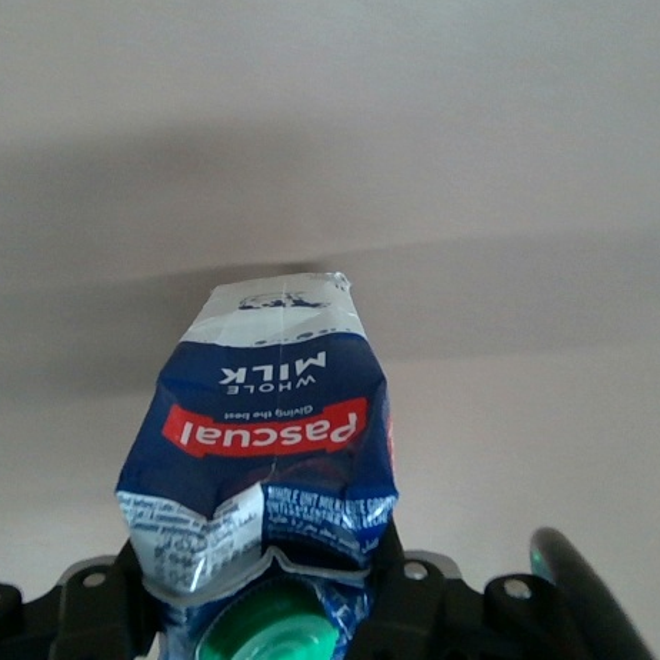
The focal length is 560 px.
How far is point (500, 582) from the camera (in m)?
0.109
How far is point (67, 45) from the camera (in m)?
0.285
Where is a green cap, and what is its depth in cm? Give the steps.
Position in the image: (277, 623)
Edge pixels: (215, 620), (329, 620)
Span in pixels = 329 - 215 = 114 px
True span: about 2.4 cm
Depth = focal length * true span / span in pixels = 560 * 2.4 / 114 = 11.8 cm
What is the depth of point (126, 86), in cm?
29.5
